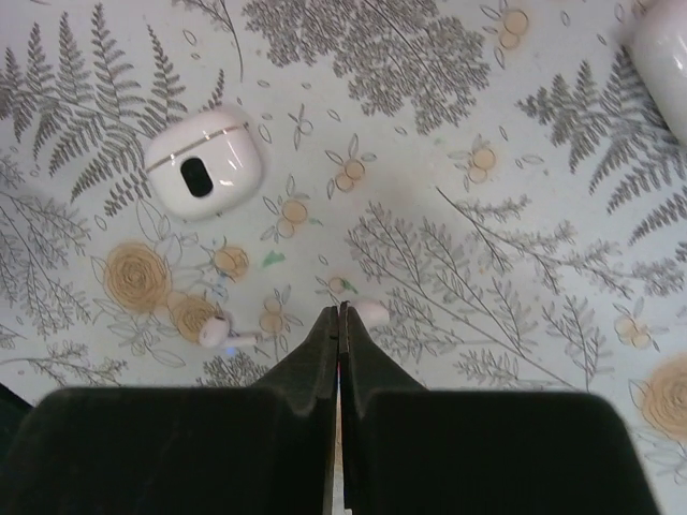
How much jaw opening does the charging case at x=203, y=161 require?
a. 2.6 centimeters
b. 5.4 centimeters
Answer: b
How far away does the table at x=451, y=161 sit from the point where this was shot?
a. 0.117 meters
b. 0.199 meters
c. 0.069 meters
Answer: b
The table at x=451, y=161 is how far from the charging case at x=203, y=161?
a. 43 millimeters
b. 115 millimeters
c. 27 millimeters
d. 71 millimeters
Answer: b
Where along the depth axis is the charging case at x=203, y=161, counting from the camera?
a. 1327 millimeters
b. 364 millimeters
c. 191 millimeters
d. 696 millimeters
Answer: c
